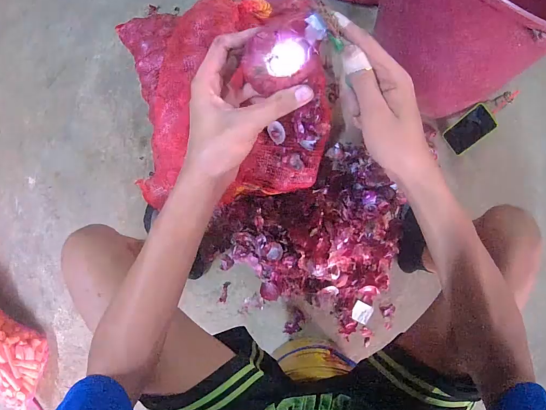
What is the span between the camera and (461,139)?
0.791 meters

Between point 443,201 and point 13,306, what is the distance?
4.191 feet

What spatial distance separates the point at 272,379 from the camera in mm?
459

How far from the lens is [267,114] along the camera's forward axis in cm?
28.3

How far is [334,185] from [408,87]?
54.7 centimetres

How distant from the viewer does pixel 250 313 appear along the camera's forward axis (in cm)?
82.3

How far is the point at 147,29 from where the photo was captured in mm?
746

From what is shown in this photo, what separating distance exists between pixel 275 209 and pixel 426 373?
51.8 centimetres

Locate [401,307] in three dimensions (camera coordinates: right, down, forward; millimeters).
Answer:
(336, 262, 795)

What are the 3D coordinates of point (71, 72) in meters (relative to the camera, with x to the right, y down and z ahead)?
(-0.695, -0.470, 0.945)

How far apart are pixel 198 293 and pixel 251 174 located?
0.347m

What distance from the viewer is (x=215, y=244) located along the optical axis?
33.33 inches

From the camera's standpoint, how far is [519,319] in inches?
10.17

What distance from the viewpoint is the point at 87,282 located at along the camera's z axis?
1.099ft

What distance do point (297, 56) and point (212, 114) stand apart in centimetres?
9.1

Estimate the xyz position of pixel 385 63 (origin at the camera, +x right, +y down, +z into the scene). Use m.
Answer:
(0.098, -0.123, 0.259)

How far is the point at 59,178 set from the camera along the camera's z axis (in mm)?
916

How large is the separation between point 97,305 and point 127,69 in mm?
842
